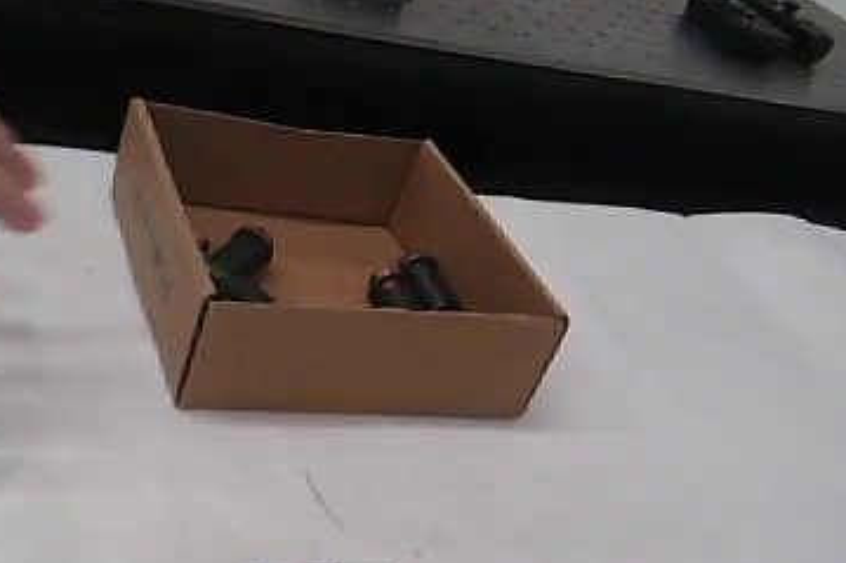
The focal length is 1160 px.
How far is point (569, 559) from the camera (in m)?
0.41
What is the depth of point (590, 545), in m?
0.42
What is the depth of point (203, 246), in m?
0.51
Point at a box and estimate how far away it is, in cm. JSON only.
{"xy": [345, 201], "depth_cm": 56.1}
